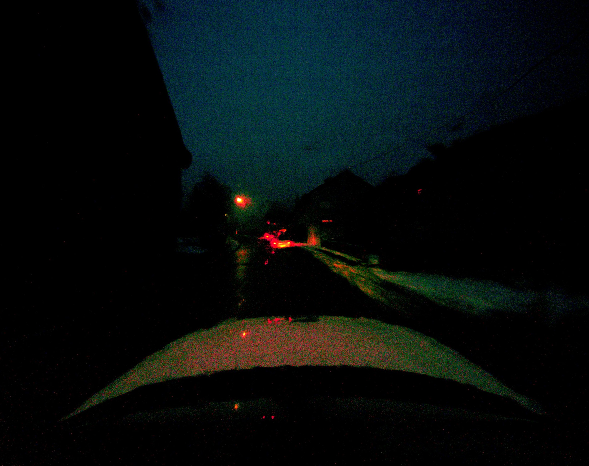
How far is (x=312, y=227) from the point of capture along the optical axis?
26.2 metres

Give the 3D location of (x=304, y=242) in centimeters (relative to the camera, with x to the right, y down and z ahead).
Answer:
(78, 140, 2873)

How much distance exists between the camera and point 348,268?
857 centimetres

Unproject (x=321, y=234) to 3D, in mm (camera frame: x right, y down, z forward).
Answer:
(2391, 277, 23295)

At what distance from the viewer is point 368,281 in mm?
6473

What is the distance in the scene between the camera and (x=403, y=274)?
7.74m

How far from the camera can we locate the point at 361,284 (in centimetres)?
631

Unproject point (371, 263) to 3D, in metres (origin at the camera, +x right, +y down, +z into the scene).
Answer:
(3.43, 1.49, 10.40)

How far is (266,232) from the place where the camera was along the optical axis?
32.2 m

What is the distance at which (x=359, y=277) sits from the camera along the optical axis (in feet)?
23.0

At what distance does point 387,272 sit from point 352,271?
122 centimetres

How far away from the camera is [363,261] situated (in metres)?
10.6

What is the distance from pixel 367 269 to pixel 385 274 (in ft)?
3.58

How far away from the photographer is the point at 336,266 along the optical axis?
943 cm
